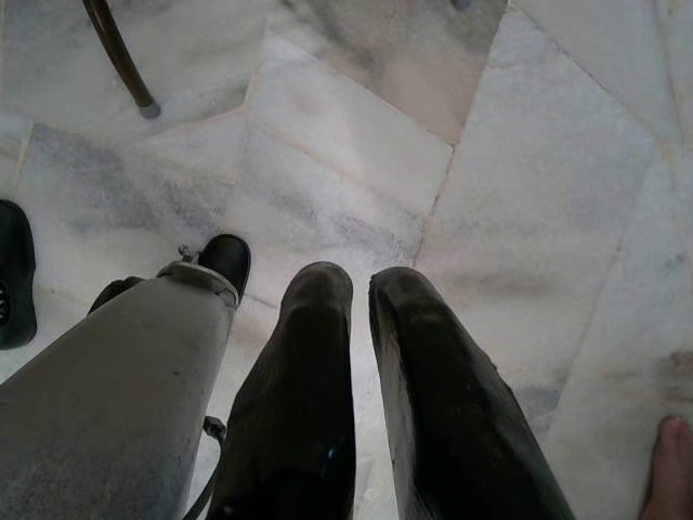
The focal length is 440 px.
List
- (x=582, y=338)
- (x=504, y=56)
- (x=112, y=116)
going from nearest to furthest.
(x=112, y=116) < (x=504, y=56) < (x=582, y=338)

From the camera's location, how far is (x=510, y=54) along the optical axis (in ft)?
2.15

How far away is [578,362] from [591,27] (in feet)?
1.79

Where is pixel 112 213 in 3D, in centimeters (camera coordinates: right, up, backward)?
(-32.7, 5.8, -60.4)

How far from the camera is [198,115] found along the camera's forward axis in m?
0.60

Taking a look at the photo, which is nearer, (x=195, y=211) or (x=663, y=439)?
(x=195, y=211)

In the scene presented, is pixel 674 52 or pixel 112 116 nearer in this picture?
pixel 112 116

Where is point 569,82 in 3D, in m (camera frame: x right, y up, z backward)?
(0.353, 0.272, -0.676)

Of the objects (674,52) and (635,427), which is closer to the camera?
(674,52)

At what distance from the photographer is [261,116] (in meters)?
0.61

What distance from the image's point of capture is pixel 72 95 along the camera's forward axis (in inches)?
22.81

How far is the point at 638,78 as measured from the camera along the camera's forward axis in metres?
0.69

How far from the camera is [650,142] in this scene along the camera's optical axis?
71.1 centimetres

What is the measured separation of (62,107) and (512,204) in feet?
2.19

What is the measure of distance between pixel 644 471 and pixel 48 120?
1162mm

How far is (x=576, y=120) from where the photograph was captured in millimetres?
686

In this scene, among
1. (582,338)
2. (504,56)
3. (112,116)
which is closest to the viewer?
(112,116)

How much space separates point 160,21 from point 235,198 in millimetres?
257

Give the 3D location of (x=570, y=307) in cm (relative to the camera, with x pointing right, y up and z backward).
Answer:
(37.7, -8.6, -72.1)

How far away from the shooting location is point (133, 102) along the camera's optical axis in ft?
1.94

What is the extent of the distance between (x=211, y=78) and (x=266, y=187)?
16.8 centimetres

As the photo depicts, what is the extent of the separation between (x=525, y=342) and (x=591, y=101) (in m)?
0.40

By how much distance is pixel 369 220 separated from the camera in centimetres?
65.4
